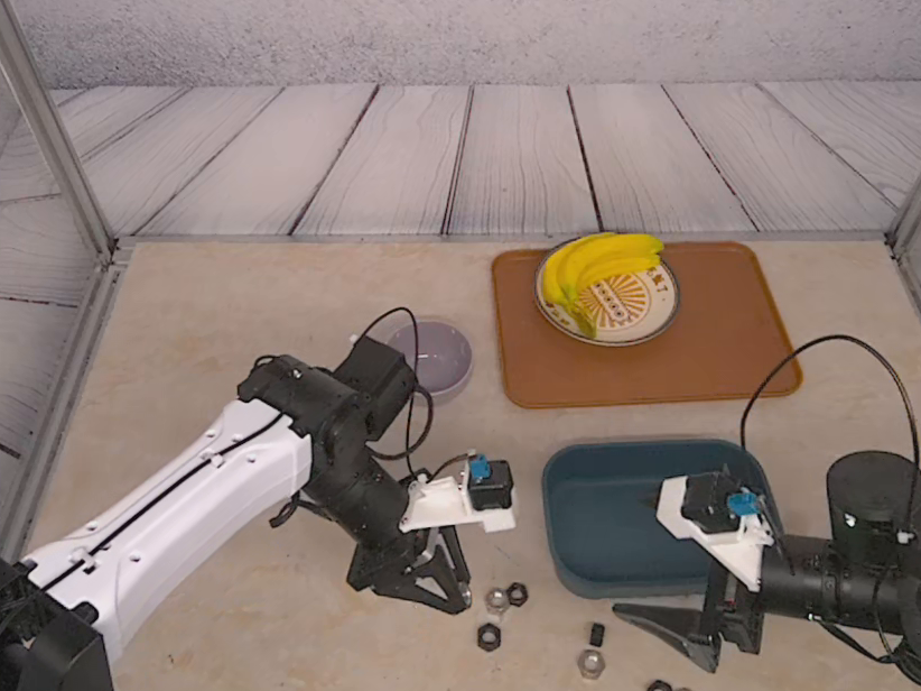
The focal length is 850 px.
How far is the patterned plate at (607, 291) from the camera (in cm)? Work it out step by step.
Real span ≈ 20.5 cm
Endpoints: (532, 291), (682, 291)
Span in the image = 682 - 532 = 150 px
Depth = focal length · real span / span in the image = 850 · 20.5 / 150 = 116.2 cm
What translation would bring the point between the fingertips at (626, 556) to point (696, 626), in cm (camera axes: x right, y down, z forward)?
2.9, 1.9, -9.1
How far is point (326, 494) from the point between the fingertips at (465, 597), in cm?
16.5
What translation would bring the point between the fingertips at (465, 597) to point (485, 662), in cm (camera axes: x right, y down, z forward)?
2.2, 11.1, 13.1
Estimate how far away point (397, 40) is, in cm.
103.0
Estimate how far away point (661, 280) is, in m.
1.159
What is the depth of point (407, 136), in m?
1.129
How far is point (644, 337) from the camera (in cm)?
108.1
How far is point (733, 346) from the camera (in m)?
1.096
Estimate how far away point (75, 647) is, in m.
0.415
